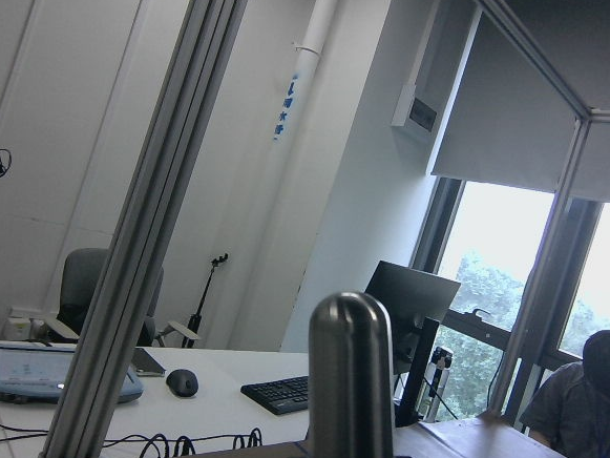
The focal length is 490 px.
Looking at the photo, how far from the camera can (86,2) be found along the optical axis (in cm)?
229.0

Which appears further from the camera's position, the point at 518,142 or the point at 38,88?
the point at 518,142

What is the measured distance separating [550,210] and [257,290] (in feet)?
5.683

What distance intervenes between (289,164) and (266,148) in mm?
203

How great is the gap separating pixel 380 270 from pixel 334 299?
105.1 centimetres

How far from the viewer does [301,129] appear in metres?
2.787

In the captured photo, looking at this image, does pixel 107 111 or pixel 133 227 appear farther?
pixel 107 111

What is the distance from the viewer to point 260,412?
1241 mm

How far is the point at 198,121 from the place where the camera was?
2.024 ft

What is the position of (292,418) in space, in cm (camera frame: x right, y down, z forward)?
(-3.2, 48.7, 126.3)

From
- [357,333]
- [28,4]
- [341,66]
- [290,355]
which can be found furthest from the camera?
[341,66]

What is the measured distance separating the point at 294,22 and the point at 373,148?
100.1cm

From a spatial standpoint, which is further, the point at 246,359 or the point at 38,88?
the point at 38,88

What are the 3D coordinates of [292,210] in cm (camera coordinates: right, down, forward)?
(-7.0, -10.2, 272.0)

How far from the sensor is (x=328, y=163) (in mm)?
2606

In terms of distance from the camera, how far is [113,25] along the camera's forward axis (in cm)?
238.8

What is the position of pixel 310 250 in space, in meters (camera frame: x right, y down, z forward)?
(0.028, 0.114, 2.578)

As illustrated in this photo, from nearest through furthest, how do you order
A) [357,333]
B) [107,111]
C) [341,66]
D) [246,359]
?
1. [357,333]
2. [246,359]
3. [107,111]
4. [341,66]

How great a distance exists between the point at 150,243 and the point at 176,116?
15.9 cm

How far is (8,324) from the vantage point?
2.374 meters

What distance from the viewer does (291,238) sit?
268.3 centimetres

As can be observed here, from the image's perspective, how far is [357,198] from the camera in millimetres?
2712

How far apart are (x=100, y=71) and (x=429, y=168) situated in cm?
197.7
